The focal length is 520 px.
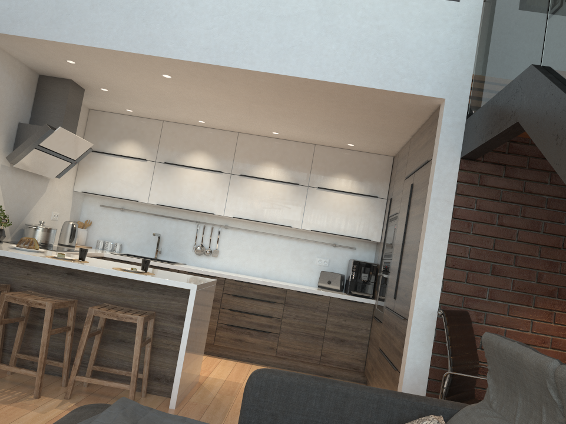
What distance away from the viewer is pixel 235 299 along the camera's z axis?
5364 mm

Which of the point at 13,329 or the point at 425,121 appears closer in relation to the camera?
the point at 13,329

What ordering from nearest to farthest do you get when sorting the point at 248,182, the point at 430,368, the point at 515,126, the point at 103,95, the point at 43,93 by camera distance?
the point at 515,126, the point at 430,368, the point at 43,93, the point at 103,95, the point at 248,182

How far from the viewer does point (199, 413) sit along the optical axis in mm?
3517

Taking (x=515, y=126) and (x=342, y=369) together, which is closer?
(x=515, y=126)

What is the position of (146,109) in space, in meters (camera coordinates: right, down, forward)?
(-1.42, -1.07, 5.42)

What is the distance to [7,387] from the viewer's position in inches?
133

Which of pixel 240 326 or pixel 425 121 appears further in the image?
pixel 240 326

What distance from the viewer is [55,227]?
18.2ft

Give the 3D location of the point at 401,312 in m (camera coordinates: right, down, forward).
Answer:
(0.88, 0.75, 3.88)

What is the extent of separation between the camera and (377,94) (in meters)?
3.78

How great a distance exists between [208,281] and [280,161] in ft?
7.00

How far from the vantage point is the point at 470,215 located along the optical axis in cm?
354

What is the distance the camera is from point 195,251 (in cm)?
597

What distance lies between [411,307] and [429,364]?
0.39 m

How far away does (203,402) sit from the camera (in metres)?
3.77

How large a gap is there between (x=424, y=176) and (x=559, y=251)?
1.03 meters

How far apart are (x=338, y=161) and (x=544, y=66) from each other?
3.27 m

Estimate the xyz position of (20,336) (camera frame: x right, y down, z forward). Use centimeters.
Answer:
(-184, 88, 364)

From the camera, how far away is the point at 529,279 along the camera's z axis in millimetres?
3491

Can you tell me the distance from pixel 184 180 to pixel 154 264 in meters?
0.99

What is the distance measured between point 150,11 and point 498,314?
321 cm

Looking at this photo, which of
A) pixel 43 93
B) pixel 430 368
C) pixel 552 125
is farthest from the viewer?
pixel 43 93
